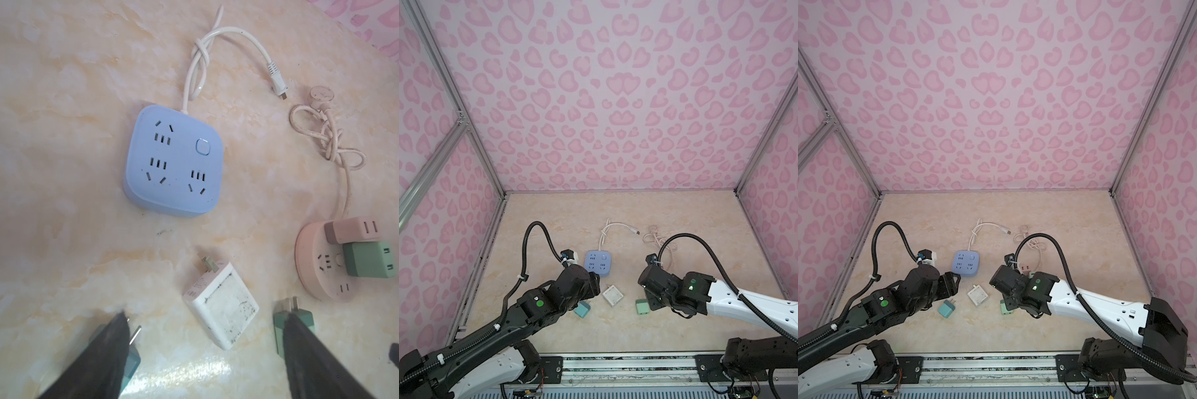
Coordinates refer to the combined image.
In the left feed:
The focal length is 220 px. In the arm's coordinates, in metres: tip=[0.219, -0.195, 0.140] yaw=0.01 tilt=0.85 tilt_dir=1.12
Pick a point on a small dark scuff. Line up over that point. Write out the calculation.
Small dark scuff: pixel (163, 231)
Spot straight below the gripper: (141, 292)
Offset right in the picture ≈ 0.019 m
Offset up in the picture ≈ 0.054 m
Picture right, in the arm's axes = (cos(yaw), sin(yaw)) = (cos(0.01), sin(0.01)) = (1.000, 0.010)
Picture up, in the arm's axes = (-sin(yaw), cos(yaw)) = (-0.010, 1.000)
Move = offset right · picture right + offset up · picture up = 0.019 · (1.000, 0.010) + 0.054 · (-0.010, 1.000) = (0.018, 0.054) m
Target = tip + move = (0.219, -0.195) + (0.018, 0.054) = (0.237, -0.141) m
Distance to move = √(0.018² + 0.054²) = 0.057 m
Lined up before moving (within 0.02 m)? 0.057 ≥ 0.02, so no
